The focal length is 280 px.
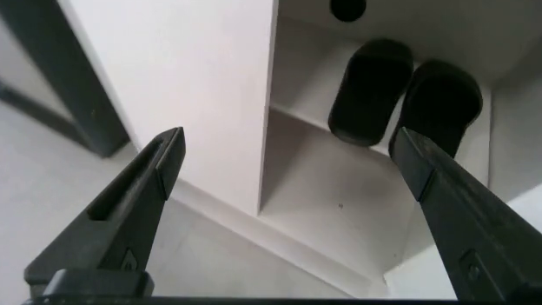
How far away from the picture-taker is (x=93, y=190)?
0.668 metres

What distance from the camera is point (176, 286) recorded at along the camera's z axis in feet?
1.832

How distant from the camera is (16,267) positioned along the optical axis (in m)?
0.562

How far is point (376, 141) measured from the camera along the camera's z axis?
1.200 feet

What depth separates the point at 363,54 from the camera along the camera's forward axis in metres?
0.422

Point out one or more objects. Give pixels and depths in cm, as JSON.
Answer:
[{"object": "shelved black slippers", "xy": [369, 90], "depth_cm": 40.4}]

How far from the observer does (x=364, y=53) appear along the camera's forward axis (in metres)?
0.423
